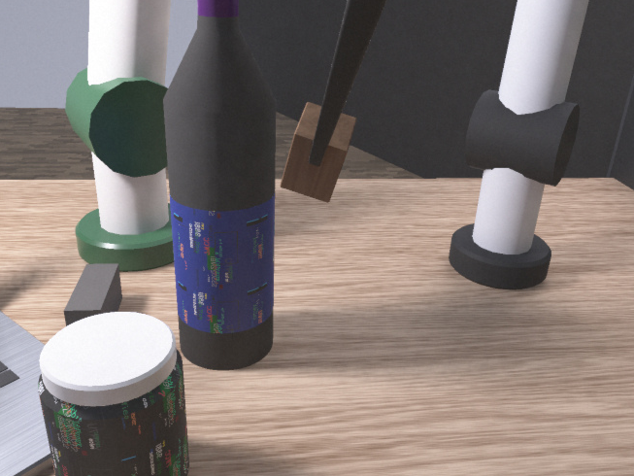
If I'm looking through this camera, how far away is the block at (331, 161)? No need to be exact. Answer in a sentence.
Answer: Seen from the camera, the block at (331, 161) lies at a depth of 293 millimetres.
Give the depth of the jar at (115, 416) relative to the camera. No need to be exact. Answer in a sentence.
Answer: From the look of it, the jar at (115, 416) is 347 millimetres from the camera.
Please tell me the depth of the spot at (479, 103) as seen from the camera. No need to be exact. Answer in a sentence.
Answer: The camera is separated from the spot at (479, 103) by 649 millimetres.
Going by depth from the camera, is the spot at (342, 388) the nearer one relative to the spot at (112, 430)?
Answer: no
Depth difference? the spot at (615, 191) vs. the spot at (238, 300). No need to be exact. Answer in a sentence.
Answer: Along the optical axis, the spot at (615, 191) is offset behind the spot at (238, 300) by 486 millimetres.
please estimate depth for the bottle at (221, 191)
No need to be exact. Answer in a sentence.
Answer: The distance between the lens and the bottle at (221, 191) is 460 millimetres.
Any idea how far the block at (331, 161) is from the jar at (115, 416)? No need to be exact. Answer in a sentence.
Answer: In the real scene, the block at (331, 161) and the jar at (115, 416) are separated by 195 millimetres, point to point.
